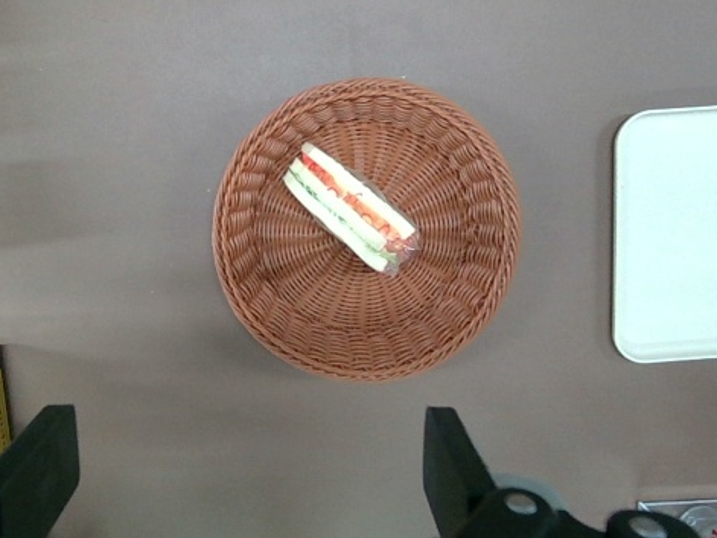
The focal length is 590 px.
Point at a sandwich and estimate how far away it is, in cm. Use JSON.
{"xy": [352, 209], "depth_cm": 52.1}
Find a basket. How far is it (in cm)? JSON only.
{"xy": [265, 294], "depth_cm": 60.7}
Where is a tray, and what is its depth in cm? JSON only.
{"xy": [707, 233], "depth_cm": 61.1}
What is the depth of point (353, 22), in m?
0.588
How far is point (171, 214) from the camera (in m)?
0.620
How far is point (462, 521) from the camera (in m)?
0.113
